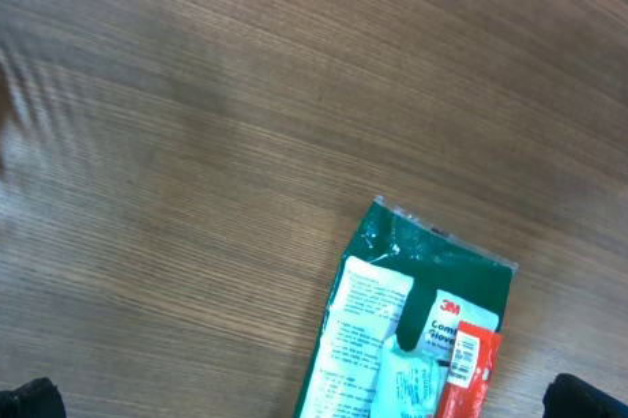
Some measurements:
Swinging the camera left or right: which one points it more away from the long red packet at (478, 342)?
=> left
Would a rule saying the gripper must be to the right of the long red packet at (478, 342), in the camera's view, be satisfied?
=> no
